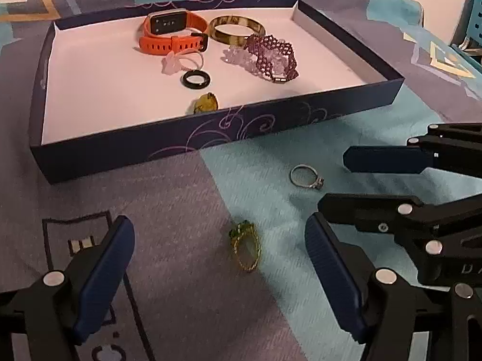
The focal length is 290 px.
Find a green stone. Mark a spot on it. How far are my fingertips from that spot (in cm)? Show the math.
Where the fingertips would meet: pixel (217, 219), depth ≈ 13.1 cm
Green stone: pixel (245, 249), depth ≈ 14.3 cm
Ahead = object depth − fingertip depth = 14.3 − 13.1 = 1.2 cm
Right of the fingertips ≈ 1.4 cm
Down from the fingertips ≈ 2.0 cm
Distance = √(ahead² + right² + down²) = √(1.2² + 1.4² + 2.0²) = 2.7 cm
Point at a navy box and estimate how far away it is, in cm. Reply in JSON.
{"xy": [216, 140], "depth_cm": 18.6}
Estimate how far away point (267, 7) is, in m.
0.333
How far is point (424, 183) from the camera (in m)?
0.184
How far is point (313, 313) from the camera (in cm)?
12.1
